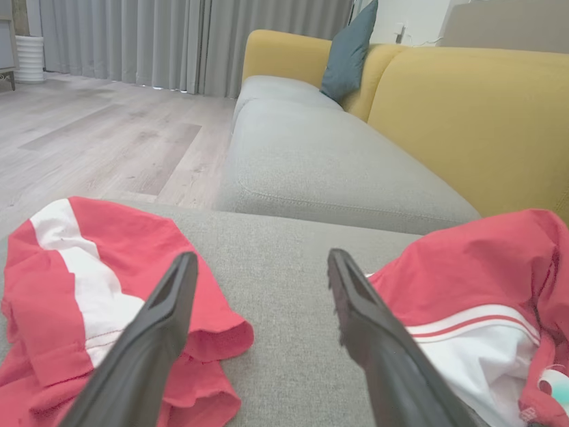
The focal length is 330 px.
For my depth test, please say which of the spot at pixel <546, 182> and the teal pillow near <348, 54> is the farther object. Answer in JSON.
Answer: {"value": "teal pillow near <348, 54>"}
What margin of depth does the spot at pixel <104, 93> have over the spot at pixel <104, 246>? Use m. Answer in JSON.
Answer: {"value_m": 2.47}
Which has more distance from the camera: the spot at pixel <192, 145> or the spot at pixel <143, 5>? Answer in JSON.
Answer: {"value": "spot at pixel <143, 5>"}
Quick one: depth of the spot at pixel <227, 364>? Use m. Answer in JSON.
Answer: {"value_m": 0.23}
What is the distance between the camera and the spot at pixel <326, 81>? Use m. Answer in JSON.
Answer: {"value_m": 1.99}
